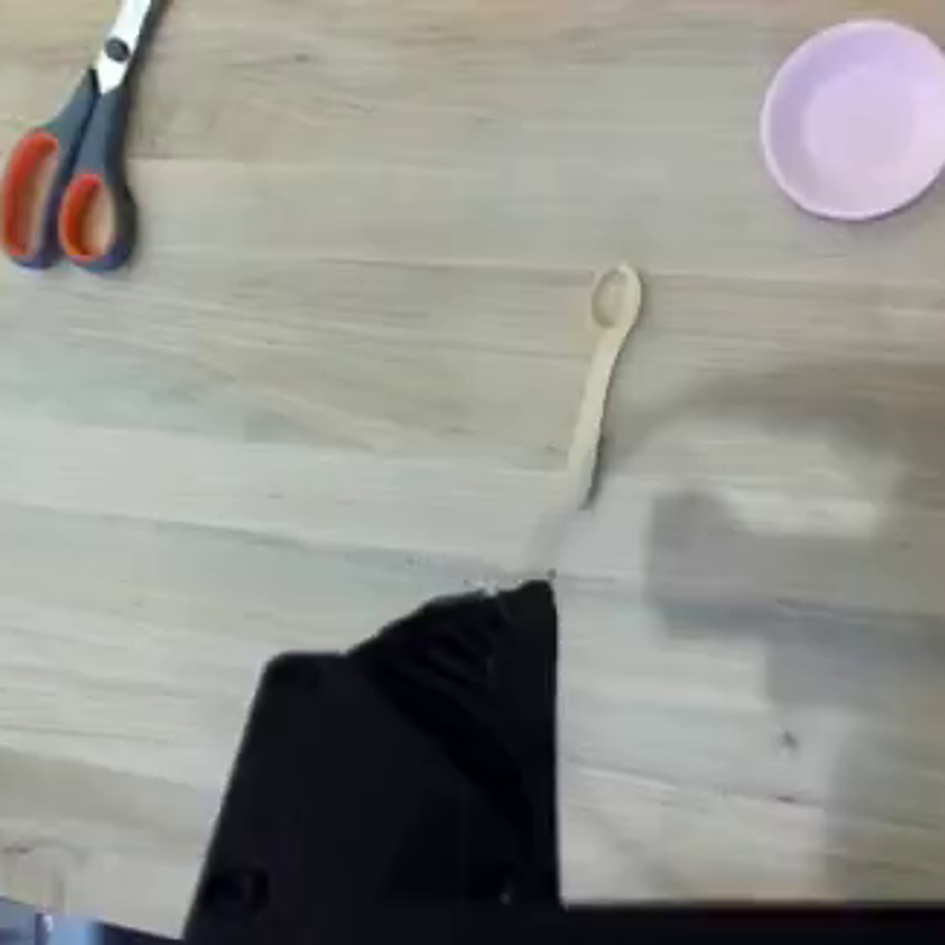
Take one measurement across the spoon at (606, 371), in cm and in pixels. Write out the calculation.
Physical size ≈ 10.7 cm
Opposite edges: (588, 502), (622, 264)
Size in the image = √((622 − 588)² + (502 − 264)²) = 240 px
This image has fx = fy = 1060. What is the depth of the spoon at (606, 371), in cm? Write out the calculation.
Distance from the camera = focal length × physical size ÷ size in the image = 1060 × 10.7 ÷ 240 = 47.3 cm
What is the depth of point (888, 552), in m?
0.45
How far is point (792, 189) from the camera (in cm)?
43.5
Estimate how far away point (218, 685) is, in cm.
53.5
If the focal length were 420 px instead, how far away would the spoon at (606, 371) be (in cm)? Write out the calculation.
Distance from the camera = focal length × physical size ÷ size in the image = 420 × 10.7 ÷ 240 = 18.7 cm
